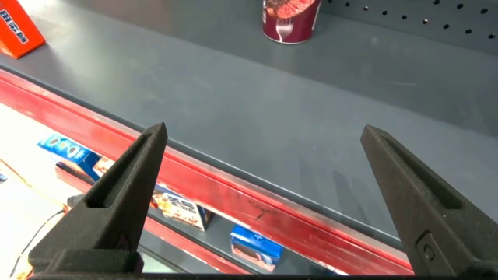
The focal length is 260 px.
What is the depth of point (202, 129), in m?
0.254
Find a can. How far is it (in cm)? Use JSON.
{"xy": [289, 15], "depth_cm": 31.4}
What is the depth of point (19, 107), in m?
0.308
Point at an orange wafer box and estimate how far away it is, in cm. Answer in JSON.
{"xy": [21, 38], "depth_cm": 30.4}
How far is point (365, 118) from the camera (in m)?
0.270
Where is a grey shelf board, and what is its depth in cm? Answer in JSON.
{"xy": [265, 105], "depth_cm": 27.6}
